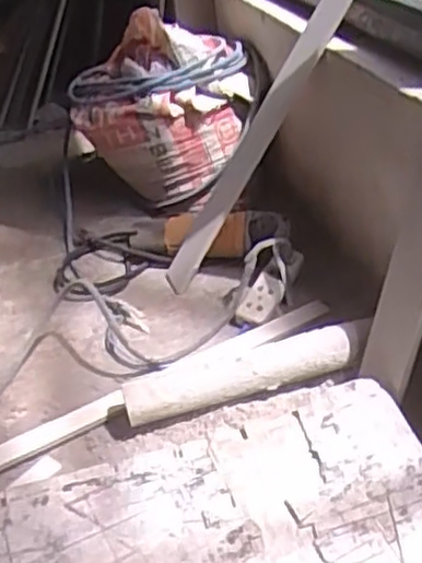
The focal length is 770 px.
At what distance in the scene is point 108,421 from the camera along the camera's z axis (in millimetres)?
895

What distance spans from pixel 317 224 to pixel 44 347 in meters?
0.407

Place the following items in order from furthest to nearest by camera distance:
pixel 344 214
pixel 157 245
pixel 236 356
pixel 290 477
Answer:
pixel 157 245 > pixel 344 214 > pixel 236 356 > pixel 290 477

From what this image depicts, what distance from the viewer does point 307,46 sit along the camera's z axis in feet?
3.207

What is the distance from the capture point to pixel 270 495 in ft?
2.446

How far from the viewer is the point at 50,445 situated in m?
0.872

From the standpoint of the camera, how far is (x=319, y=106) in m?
1.001

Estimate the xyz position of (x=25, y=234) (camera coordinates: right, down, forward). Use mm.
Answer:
(-305, -77, 1252)

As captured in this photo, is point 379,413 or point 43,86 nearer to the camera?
point 379,413

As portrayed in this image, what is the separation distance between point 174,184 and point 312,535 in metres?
0.657

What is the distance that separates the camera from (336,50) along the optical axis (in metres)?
0.966

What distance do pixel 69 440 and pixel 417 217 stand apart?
18.03 inches

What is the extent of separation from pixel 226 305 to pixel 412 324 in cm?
30.4

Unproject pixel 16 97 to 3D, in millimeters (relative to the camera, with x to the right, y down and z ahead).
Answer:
(-427, -404, 1669)

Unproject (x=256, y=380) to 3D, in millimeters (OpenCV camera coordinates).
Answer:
(51, 112, 867)

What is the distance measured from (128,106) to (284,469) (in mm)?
614

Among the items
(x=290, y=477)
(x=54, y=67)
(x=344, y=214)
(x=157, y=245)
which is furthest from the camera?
(x=54, y=67)

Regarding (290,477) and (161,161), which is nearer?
(290,477)

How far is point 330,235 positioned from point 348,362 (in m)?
0.208

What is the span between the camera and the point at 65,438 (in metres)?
0.881

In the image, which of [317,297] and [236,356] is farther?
[317,297]

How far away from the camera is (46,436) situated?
0.879 metres

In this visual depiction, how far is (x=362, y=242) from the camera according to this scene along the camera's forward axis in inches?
38.23
